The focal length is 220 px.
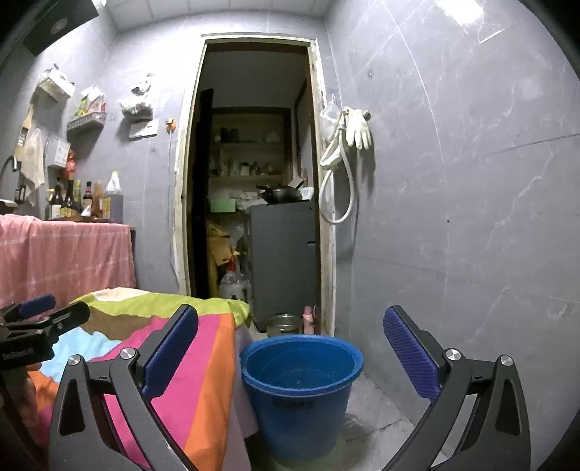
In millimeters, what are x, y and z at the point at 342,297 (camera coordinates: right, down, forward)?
(280, 289, 1100)

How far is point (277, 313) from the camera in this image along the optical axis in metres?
1.41

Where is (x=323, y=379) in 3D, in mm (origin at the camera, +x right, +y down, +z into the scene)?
(98, 376, 518)

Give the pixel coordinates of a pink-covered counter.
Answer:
[65,253]

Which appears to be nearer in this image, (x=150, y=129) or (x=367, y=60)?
(x=367, y=60)

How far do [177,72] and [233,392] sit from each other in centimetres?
144.8

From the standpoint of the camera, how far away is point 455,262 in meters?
0.46

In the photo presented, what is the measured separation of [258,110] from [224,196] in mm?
1065

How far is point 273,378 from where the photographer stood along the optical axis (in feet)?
1.71

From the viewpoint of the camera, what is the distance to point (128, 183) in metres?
0.87

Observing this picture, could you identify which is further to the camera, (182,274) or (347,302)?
(347,302)

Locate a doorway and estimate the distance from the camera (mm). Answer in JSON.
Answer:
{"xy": [253, 180], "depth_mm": 2265}

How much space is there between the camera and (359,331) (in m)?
1.01

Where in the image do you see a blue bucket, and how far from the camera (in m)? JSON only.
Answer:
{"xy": [301, 384], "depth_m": 0.537}

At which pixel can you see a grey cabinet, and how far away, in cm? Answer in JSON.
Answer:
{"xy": [283, 261], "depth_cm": 141.5}

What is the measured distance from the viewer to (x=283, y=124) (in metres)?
2.28

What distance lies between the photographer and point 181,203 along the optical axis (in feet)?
3.10

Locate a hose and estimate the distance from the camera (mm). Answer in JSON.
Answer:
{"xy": [352, 188], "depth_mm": 949}

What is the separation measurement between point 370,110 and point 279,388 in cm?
101.2

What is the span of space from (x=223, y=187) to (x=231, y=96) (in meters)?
0.99

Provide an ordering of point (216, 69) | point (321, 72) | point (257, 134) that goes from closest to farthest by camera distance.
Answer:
point (321, 72), point (216, 69), point (257, 134)

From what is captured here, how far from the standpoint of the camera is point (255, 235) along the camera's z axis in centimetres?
136.5
